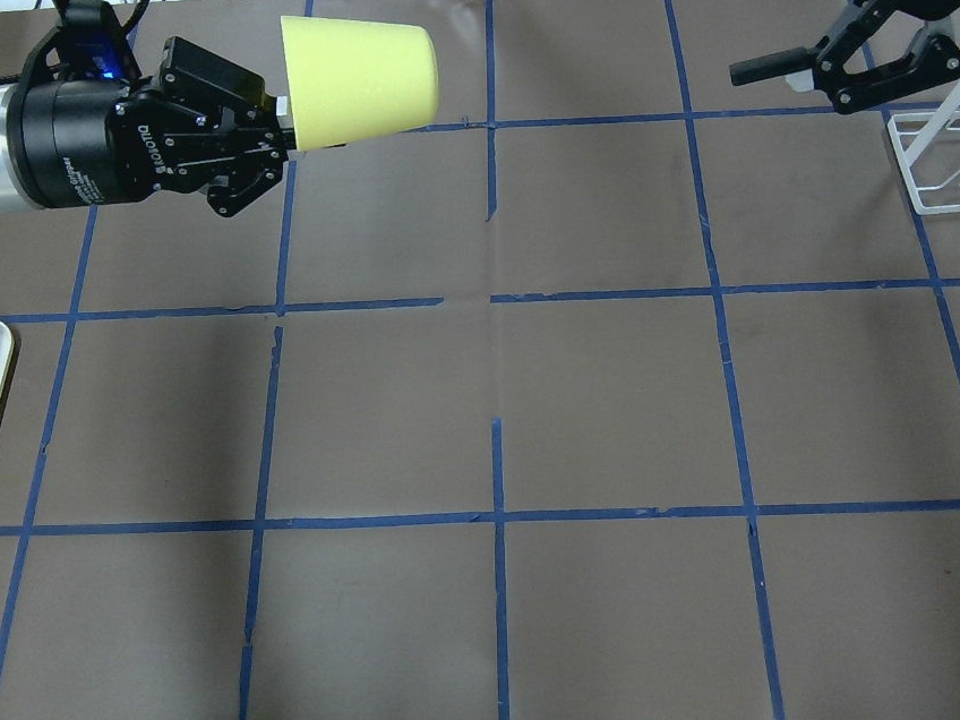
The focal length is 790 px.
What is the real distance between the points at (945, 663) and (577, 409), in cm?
40.1
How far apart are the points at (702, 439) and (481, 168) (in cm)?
40.5
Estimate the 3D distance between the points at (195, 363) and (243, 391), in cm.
6.5
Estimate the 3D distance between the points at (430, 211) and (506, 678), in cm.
51.0
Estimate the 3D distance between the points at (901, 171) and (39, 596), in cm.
103.1
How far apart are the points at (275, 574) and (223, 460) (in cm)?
13.3
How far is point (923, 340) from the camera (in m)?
0.837
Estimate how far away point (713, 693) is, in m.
0.708
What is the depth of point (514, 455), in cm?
80.6
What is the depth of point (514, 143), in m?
0.969
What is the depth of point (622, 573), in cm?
75.7
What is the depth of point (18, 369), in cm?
87.7
